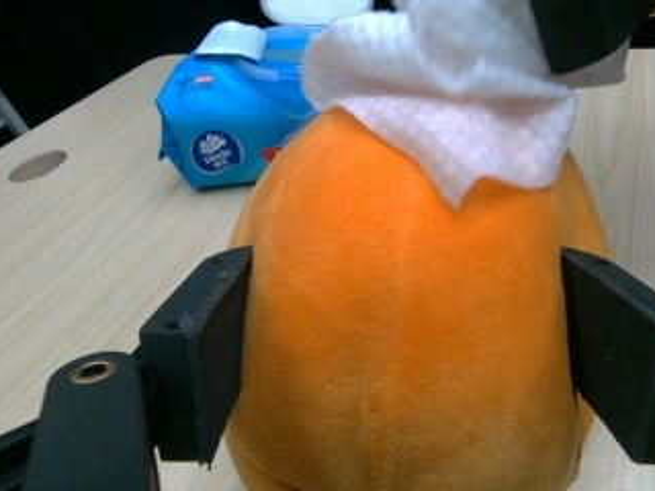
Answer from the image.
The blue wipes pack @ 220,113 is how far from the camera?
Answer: 281 millimeters
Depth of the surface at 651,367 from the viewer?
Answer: 63 millimeters
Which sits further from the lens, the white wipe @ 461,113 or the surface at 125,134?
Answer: the surface at 125,134
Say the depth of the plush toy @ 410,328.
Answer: 73 millimeters
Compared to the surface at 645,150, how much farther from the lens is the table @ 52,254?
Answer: 48 millimeters
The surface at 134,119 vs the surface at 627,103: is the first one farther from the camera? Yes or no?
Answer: yes
